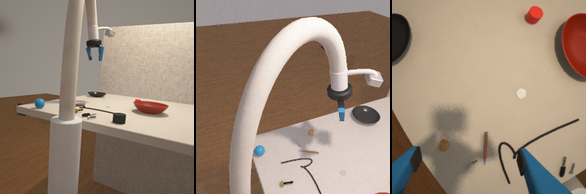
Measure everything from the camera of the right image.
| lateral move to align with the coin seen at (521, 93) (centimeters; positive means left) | -10 |
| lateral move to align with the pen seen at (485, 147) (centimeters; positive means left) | -2 |
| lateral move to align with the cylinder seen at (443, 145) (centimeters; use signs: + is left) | +7 |
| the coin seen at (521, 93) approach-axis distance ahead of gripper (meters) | 0.21 |
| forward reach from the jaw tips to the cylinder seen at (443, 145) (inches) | 7 |
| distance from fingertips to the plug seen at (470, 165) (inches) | 10 |
